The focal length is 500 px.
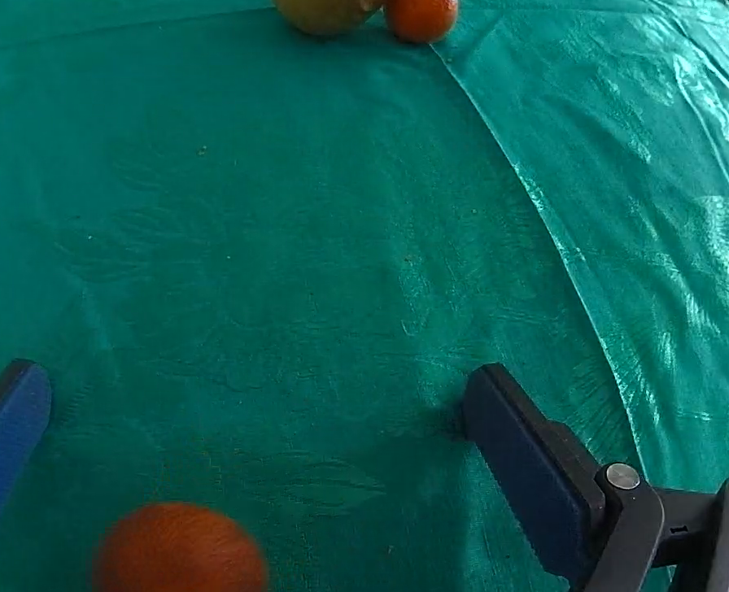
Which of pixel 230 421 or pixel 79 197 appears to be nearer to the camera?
pixel 230 421

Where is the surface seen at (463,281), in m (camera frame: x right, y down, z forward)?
(0.028, -0.004, 0.141)

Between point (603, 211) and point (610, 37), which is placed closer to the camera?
point (603, 211)

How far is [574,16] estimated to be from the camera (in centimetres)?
24.5

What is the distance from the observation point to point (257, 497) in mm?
104

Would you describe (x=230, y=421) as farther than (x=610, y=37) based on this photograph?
No

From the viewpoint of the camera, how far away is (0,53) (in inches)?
6.20

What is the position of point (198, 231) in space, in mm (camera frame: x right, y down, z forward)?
(-46, -18, 133)

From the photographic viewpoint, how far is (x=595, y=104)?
0.200 metres

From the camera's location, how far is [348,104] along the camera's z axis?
169 mm

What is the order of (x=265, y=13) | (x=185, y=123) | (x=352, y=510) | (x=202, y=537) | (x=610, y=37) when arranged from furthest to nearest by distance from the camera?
(x=610, y=37), (x=265, y=13), (x=185, y=123), (x=352, y=510), (x=202, y=537)

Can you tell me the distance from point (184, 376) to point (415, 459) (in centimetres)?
5.8

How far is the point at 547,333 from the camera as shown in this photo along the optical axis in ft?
0.452

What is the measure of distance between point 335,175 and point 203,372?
73 mm

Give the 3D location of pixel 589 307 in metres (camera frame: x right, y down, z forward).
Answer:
(0.070, 0.005, 0.144)

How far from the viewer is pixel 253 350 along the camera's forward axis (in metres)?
0.120

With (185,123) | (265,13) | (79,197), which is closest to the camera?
(79,197)

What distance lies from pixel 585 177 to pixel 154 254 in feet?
0.498

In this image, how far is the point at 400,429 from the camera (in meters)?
0.118

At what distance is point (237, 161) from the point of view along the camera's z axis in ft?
0.486

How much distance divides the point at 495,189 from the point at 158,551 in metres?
0.141

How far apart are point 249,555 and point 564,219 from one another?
13.7 cm

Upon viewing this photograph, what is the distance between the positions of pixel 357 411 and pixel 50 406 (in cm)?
7.4
